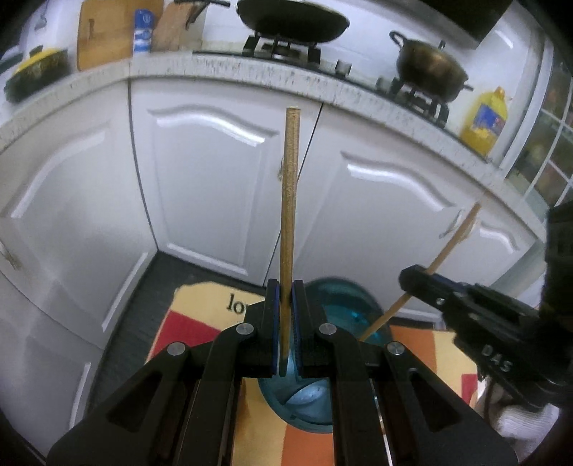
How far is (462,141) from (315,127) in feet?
1.278

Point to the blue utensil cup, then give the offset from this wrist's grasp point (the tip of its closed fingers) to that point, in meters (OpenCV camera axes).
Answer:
(336, 307), offset (0.045, 0.026, 0.044)

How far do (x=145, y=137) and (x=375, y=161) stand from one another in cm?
54.1

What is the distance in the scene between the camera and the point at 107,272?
19.26 inches

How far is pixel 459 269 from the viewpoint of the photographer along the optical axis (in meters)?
0.556

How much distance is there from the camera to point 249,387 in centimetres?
21.5

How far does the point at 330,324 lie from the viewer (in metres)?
0.079

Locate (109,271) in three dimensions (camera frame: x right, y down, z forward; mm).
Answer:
(-513, 107, 495)

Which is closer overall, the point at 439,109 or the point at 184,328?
the point at 184,328

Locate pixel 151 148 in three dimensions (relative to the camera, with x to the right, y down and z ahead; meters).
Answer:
(-0.338, -0.220, 0.462)

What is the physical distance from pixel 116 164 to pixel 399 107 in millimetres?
638

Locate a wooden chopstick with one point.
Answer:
(289,201)

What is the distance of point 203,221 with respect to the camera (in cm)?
62.0

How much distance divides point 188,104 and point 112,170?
26.0 centimetres

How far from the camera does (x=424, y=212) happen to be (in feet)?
1.470

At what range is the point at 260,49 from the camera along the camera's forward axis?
1.587 ft

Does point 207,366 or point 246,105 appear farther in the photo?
point 246,105

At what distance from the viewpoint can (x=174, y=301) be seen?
0.875ft

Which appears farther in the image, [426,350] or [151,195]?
[151,195]
